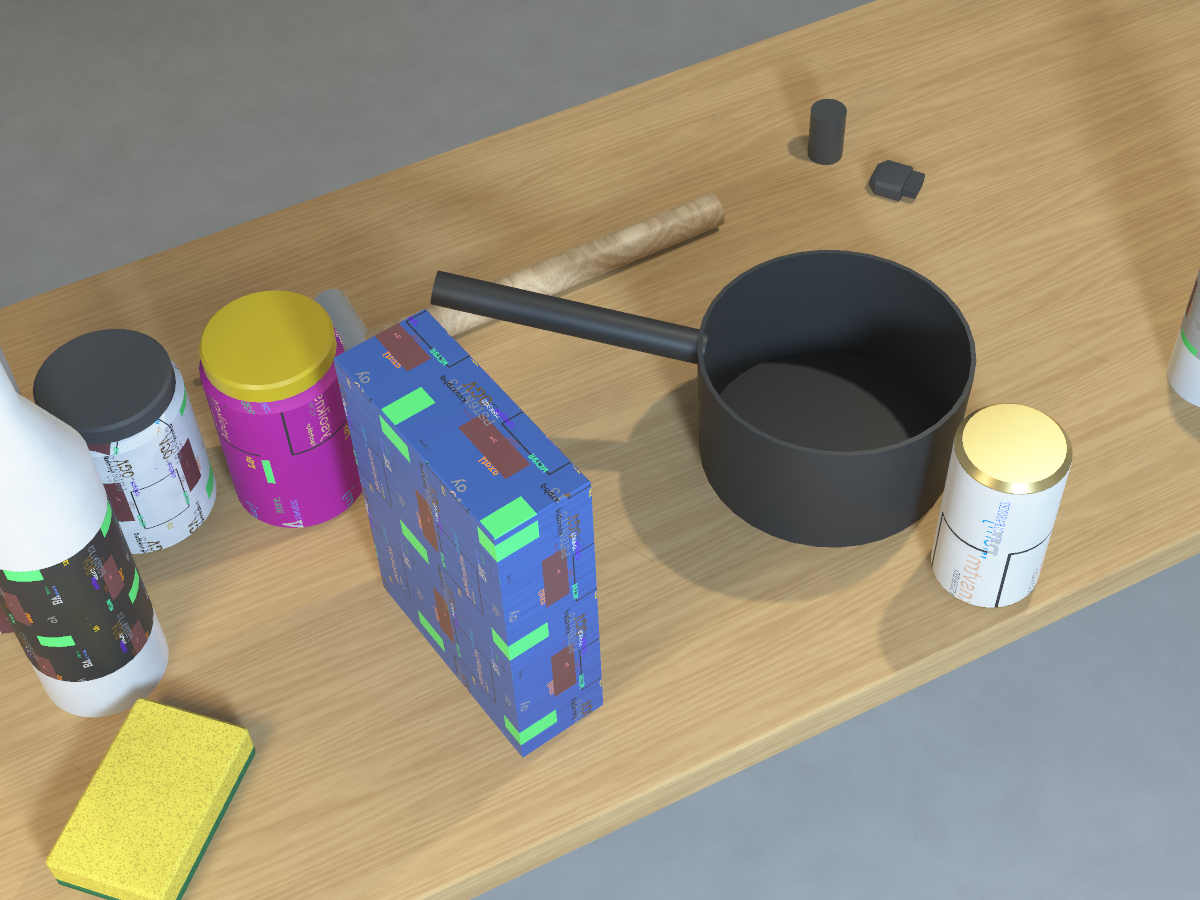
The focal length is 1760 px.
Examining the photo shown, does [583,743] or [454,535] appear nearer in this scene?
[454,535]

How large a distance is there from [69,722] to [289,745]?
133 millimetres

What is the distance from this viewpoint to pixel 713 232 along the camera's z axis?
1278 millimetres

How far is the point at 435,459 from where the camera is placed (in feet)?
2.88

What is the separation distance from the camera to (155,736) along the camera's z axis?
3.274 ft

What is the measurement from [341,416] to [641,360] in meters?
0.23

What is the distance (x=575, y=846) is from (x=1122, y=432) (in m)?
0.45

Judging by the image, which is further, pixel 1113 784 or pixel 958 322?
pixel 1113 784

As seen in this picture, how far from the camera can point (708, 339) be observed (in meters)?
1.11

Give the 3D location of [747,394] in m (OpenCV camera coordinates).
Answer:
(0.099, -0.037, 1.175)

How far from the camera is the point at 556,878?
1.75 m

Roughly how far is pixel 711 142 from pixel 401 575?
0.48m

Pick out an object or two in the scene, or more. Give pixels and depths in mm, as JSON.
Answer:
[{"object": "can", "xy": [999, 504], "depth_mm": 984}, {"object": "cylinder", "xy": [826, 131], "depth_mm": 1295}]

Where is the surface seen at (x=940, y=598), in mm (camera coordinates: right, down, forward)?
(208, 91, 1073)

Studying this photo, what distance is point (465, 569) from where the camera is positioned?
0.91m

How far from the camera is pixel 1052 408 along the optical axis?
116.5 cm

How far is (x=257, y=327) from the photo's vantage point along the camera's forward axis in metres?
1.04

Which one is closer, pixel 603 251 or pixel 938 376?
pixel 938 376
